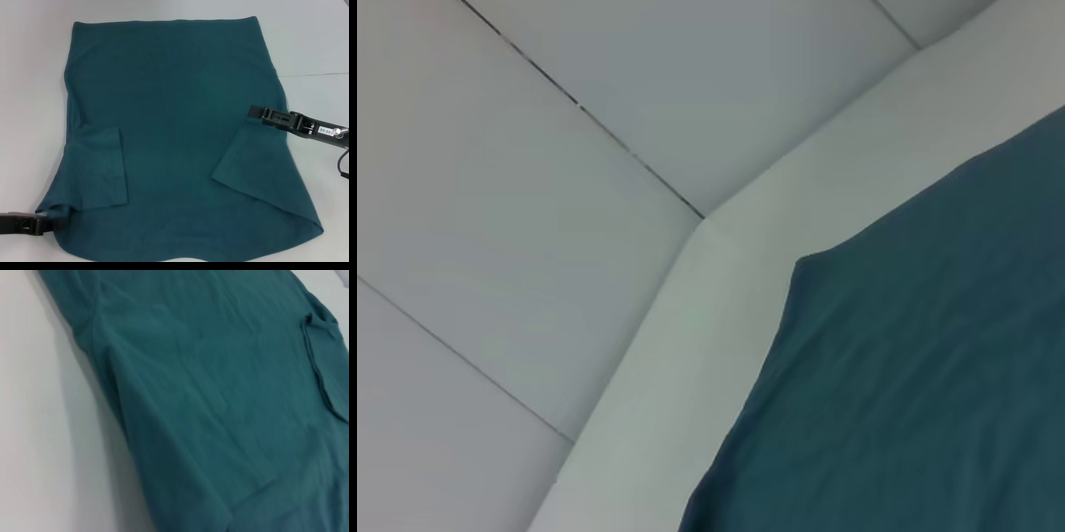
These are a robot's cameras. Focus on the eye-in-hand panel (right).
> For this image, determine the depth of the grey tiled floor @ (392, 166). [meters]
1.038 m
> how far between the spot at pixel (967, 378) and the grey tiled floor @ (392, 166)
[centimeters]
73.4 cm
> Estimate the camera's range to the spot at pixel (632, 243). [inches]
47.4 in
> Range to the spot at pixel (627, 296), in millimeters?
1172 mm
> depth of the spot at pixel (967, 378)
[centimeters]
51.1 cm
